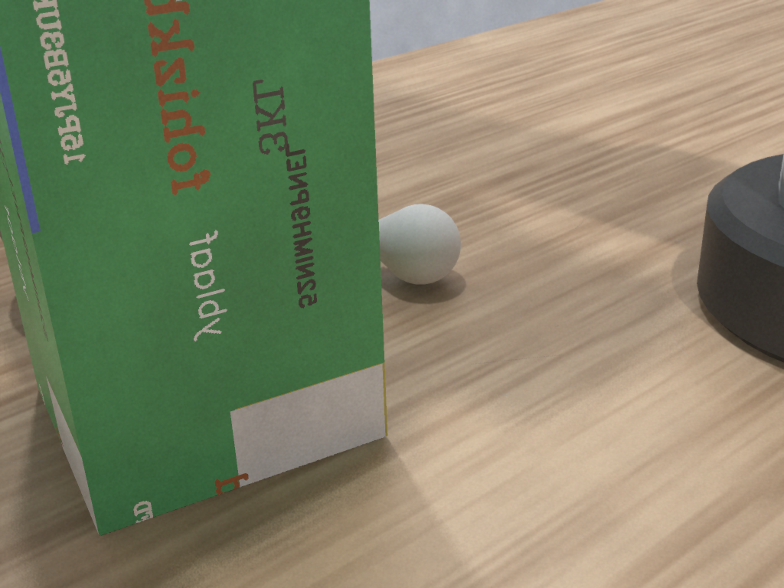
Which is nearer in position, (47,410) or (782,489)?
(782,489)

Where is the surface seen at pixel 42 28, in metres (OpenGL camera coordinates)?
(-0.063, 0.048, -0.184)

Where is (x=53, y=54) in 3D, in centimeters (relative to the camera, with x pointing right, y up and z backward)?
(-6.2, 4.4, -18.7)

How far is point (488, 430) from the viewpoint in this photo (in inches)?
10.54

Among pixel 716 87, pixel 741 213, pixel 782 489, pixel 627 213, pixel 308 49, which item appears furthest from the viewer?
pixel 716 87

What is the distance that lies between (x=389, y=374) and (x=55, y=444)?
9.2 centimetres

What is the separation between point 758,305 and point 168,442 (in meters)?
0.165

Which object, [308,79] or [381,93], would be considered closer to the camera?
[308,79]

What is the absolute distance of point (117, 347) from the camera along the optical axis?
21.8 cm

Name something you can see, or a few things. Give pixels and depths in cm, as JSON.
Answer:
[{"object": "bulb", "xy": [419, 243], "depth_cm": 32.2}]

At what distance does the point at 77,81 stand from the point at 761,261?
7.33 inches

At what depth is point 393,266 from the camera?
1.081ft

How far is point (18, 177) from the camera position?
194mm

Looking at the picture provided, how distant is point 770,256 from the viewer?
0.280 m

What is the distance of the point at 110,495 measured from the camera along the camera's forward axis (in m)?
0.233

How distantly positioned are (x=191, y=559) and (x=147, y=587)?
0.038ft

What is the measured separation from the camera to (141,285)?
0.214m

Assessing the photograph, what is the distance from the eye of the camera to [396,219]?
0.328m
